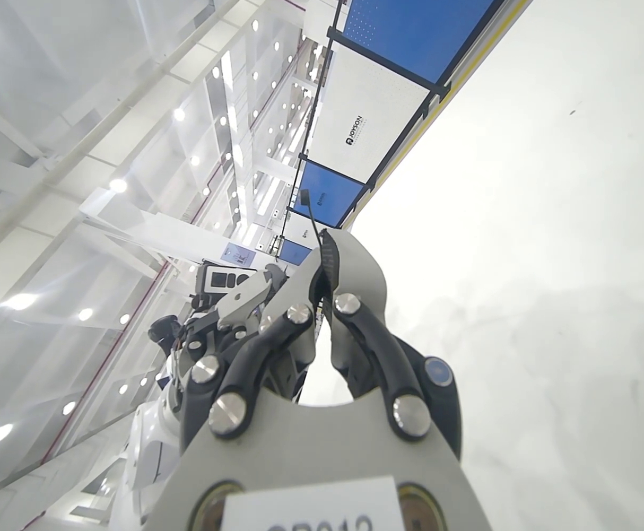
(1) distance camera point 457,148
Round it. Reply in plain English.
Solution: 0.3 m, roughly.
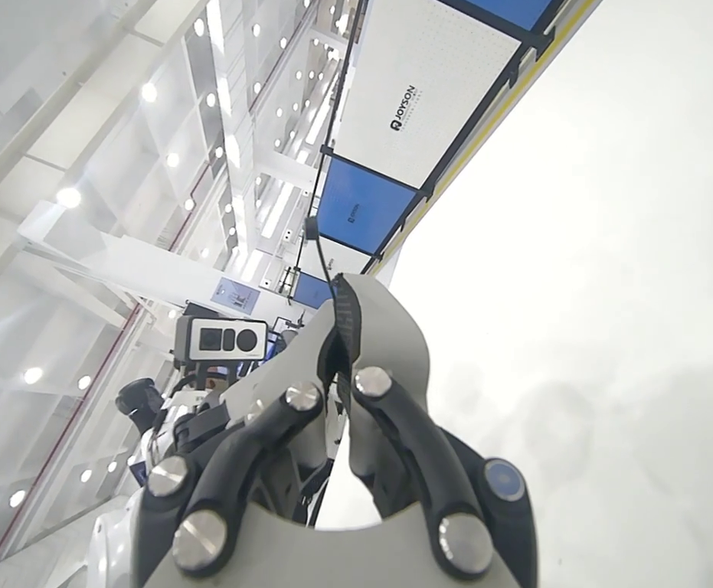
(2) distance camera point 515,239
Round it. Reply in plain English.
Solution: 0.3 m, roughly.
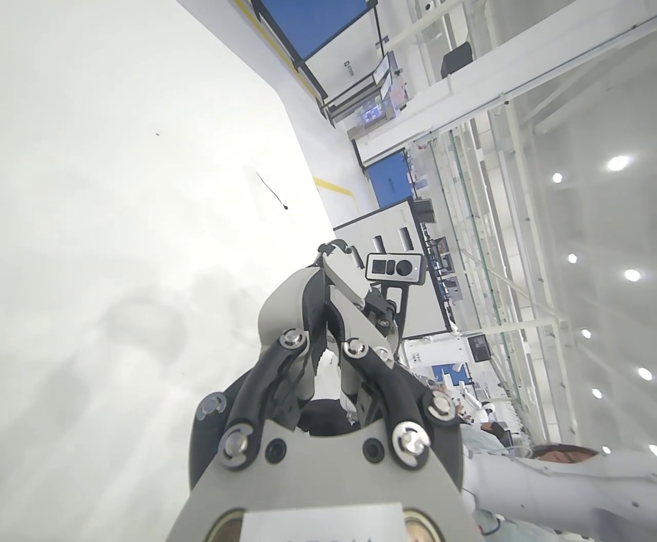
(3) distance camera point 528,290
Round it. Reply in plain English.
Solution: 3.8 m, roughly.
